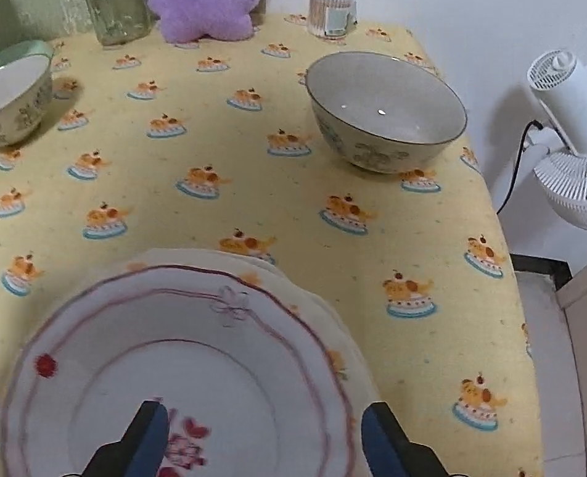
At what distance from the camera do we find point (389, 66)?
0.309 meters

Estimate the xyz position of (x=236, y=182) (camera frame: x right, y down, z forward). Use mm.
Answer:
(-45, -45, 300)

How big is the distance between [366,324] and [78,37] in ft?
1.958

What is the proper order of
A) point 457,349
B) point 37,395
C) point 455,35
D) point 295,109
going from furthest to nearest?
1. point 455,35
2. point 295,109
3. point 457,349
4. point 37,395

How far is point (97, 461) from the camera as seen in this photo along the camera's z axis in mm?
71

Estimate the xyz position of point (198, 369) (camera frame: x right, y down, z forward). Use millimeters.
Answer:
(-51, 69, 188)

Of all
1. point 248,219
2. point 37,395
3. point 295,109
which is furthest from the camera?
point 295,109

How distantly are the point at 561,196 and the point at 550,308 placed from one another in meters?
0.820

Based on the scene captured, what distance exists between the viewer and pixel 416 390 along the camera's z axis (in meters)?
0.215

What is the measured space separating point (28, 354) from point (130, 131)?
0.790ft

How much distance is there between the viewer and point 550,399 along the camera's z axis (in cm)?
90.6

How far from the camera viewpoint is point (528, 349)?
23.6cm

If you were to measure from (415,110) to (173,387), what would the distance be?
0.940 ft

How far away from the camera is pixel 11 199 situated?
287 mm

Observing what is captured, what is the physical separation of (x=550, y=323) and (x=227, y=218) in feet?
4.043

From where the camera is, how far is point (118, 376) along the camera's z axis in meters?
0.183

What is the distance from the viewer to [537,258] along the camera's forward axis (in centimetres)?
108.6

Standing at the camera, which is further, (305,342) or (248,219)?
(248,219)

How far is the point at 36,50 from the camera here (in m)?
0.432

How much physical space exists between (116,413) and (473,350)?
0.229m

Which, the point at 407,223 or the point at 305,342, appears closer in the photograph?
the point at 305,342

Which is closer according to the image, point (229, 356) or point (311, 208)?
point (229, 356)

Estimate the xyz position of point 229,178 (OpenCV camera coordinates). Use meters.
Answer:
(-0.051, -0.050, 0.302)
